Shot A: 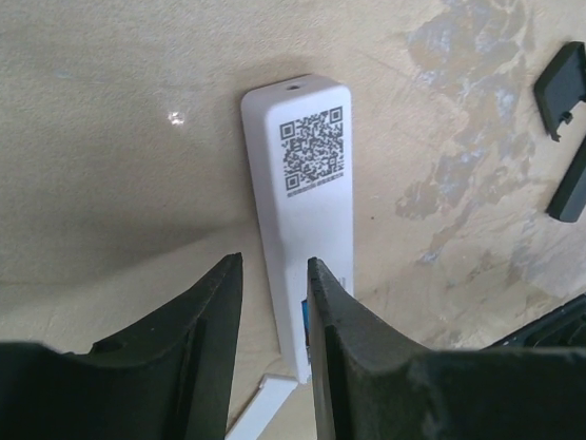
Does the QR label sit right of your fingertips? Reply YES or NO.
YES
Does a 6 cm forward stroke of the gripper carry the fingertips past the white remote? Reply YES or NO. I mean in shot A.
YES
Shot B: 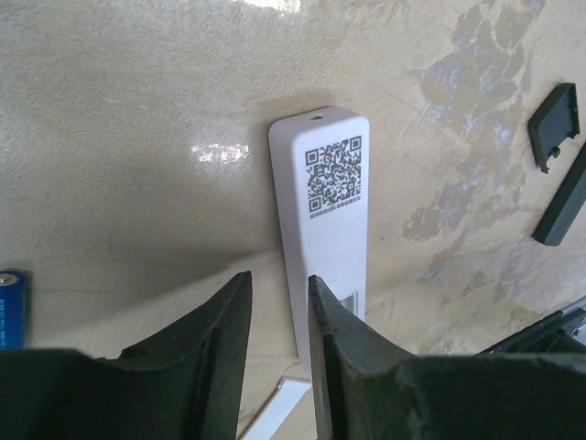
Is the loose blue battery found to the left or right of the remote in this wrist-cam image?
left
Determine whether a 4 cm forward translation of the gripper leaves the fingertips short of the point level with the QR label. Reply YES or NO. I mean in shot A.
NO
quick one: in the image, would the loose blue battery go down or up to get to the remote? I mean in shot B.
up
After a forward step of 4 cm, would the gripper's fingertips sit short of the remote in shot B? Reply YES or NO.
NO
